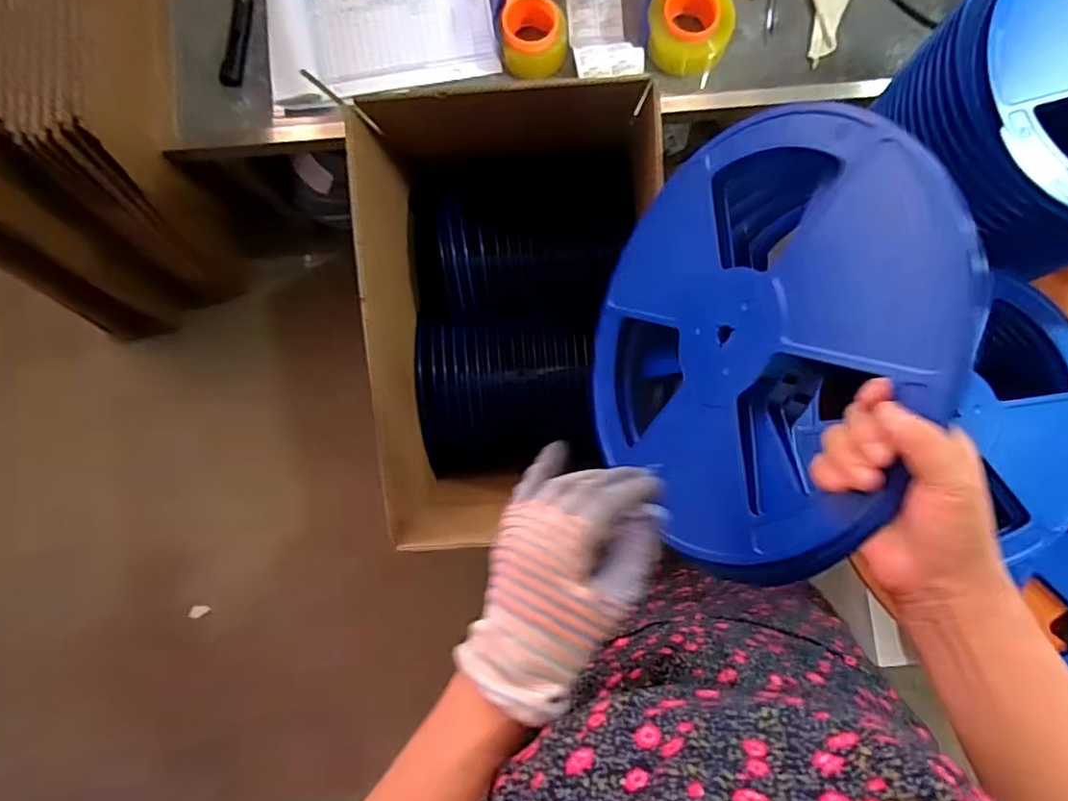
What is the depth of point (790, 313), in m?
0.44
